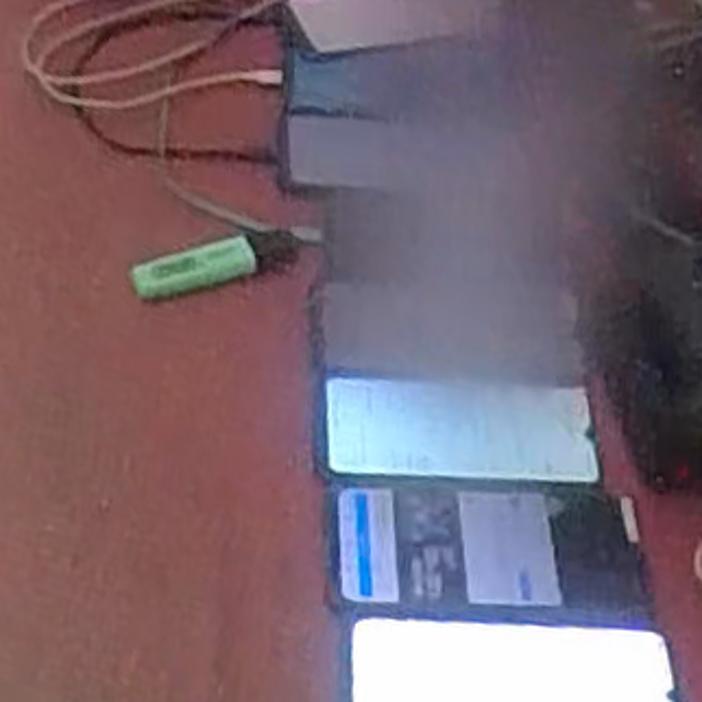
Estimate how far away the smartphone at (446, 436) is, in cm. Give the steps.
Edge pixels: (324, 425), (591, 436)
True span parallel to the image plane: about 15.1 cm
Apparent span = sqrt((591 - 324)^2 + (436 - 425)^2) = 267 px
Focal length: about 1380 px
Distance = focal length * true span / apparent span = 1380 * 15.1 / 267 = 78.0 cm
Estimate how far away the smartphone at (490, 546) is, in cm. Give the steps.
Edge pixels: (330, 551), (642, 555)
True span parallel to the image plane: about 16.5 cm
Apparent span = sqrt((642 - 330)^2 + (555 - 551)^2) = 312 px
Distance = focal length * true span / apparent span = 1380 * 16.5 / 312 = 73.0 cm
